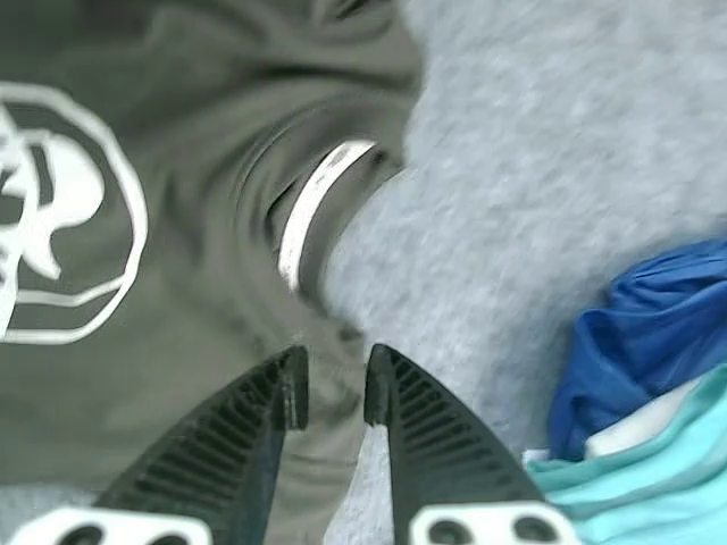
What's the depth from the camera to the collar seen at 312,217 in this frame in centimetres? 23.6 centimeters
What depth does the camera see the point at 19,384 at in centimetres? 24.3 centimeters
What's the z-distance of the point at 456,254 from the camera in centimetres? 24.2 centimeters
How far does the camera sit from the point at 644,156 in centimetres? 23.7 centimeters
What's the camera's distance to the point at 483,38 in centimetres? 22.4 centimeters
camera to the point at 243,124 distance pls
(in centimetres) 22.6 centimeters
